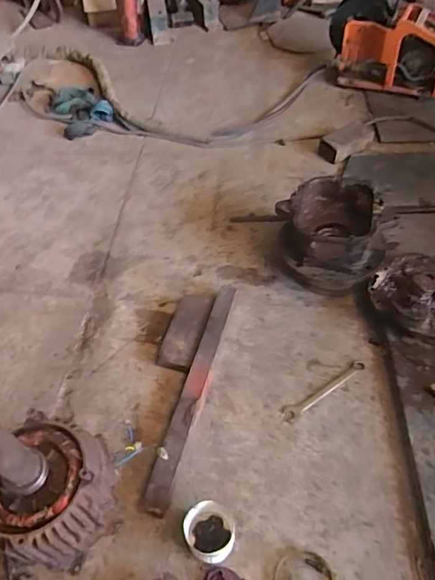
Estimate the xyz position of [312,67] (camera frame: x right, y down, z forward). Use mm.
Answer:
(417, -975, 2078)

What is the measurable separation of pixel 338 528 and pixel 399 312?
1.819 feet

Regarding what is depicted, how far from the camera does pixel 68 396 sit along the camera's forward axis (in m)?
1.199

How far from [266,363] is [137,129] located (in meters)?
1.134

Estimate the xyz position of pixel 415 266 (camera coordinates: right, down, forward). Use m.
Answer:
(0.563, -0.068, 1.349)

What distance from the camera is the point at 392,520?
1.002 meters

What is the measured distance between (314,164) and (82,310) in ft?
3.268

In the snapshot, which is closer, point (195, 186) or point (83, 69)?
point (195, 186)

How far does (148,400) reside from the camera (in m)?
1.182

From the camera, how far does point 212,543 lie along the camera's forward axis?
951 millimetres

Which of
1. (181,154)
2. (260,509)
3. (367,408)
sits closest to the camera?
(260,509)

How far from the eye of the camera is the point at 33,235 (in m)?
1.556

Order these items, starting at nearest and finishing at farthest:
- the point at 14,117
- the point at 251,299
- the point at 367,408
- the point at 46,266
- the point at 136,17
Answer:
1. the point at 367,408
2. the point at 251,299
3. the point at 46,266
4. the point at 14,117
5. the point at 136,17

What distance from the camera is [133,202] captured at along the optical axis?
5.478 feet

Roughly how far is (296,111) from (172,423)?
1.396 metres

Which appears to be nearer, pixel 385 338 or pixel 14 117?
pixel 385 338

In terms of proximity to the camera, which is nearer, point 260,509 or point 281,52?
point 260,509

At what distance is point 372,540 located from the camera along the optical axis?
97.8 centimetres

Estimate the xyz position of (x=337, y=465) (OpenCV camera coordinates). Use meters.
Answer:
(0.272, 0.396, 1.071)

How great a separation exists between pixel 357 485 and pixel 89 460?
0.594 metres

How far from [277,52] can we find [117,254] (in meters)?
1.386

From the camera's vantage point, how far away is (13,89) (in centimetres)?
212.9

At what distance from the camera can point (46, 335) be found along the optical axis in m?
1.296
